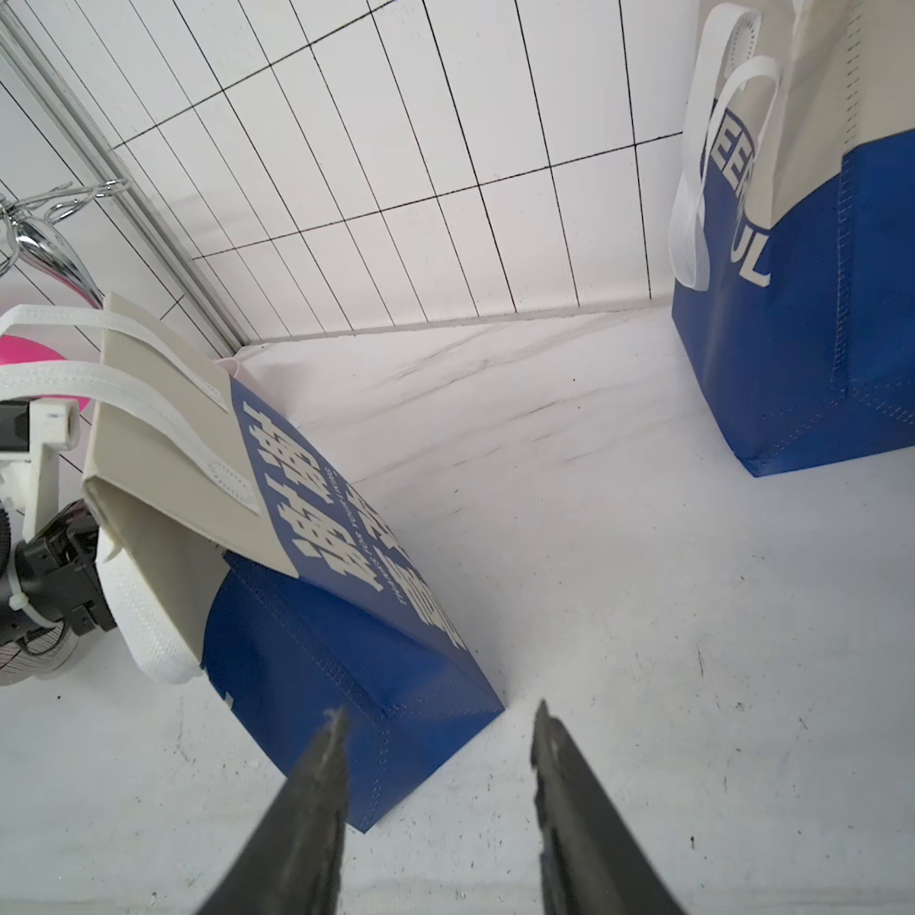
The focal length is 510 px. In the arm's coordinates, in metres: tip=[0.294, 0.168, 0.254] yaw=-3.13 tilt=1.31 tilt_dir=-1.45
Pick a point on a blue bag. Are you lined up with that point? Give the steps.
Blue bag: at (851, 169)
Spot straight below the gripper: below the image
Gap right in the image ≈ 0.182 m
Gap up in the image ≈ 0.212 m
Image right, in the arm's axes = (cos(yaw), sin(yaw)) = (cos(-3.13), sin(-3.13)) = (-1.000, -0.012)
Image up, in the arm's axes = (-sin(yaw), cos(yaw)) = (0.012, -1.000)
Move = gap right × image right + gap up × image up = 0.182 × (-1.000, -0.012) + 0.212 × (0.012, -1.000) = (-0.179, -0.214) m
Target = tip + move = (0.294, 0.168) + (-0.179, -0.214) = (0.115, -0.046) m
Length of the move = √((-0.179)² + (-0.214)²) = 0.279 m
Lined up (within 0.02 m)? 0.279 ≥ 0.02, so no
